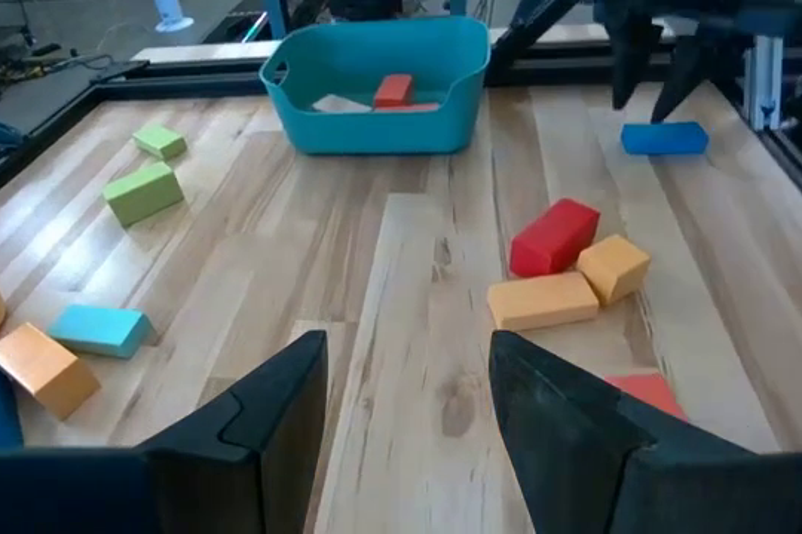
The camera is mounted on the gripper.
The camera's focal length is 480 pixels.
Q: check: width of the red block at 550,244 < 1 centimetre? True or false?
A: False.
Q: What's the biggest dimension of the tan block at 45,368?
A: The estimate for the length of the tan block at 45,368 is 6 centimetres.
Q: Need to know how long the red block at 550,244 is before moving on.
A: The longest visible dimension of the red block at 550,244 is 7 centimetres.
